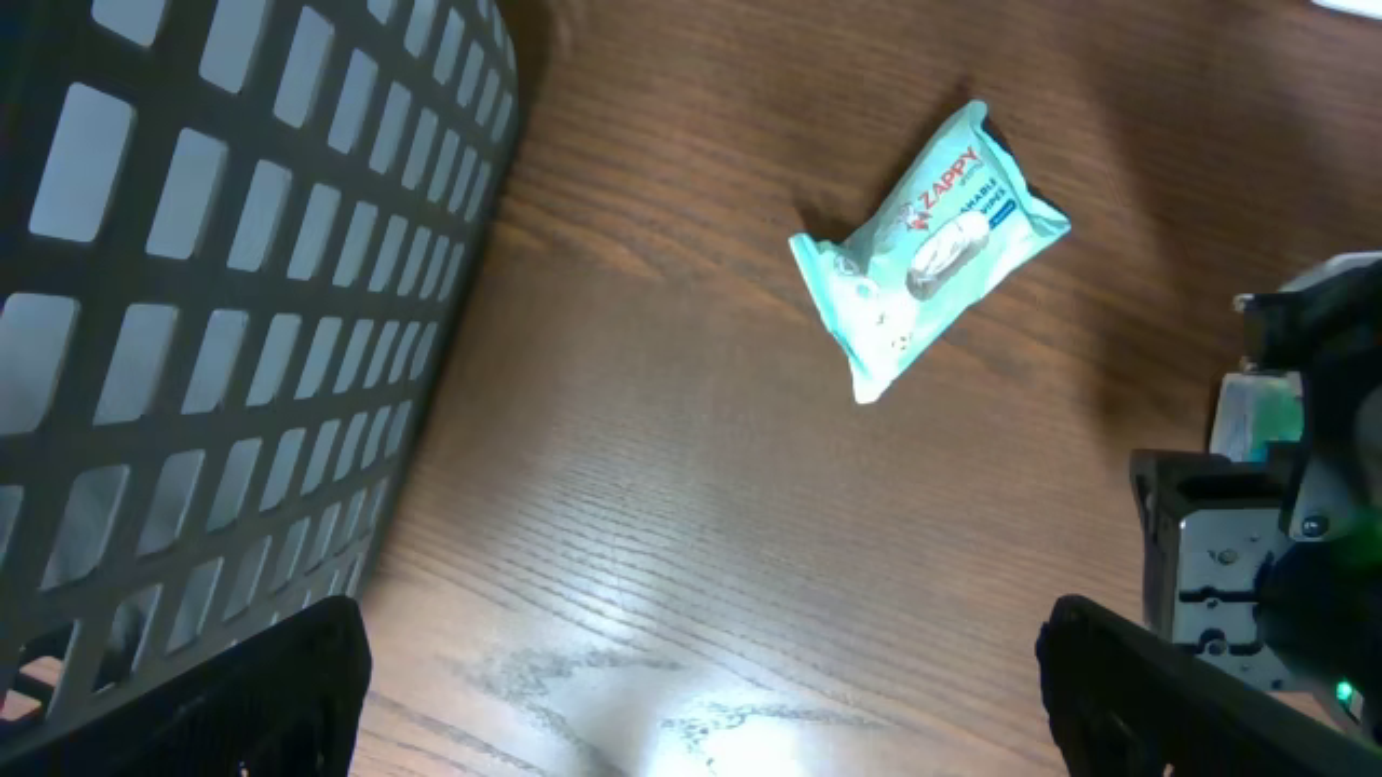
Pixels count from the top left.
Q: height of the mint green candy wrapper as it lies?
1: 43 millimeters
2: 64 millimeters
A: 1: 43 millimeters
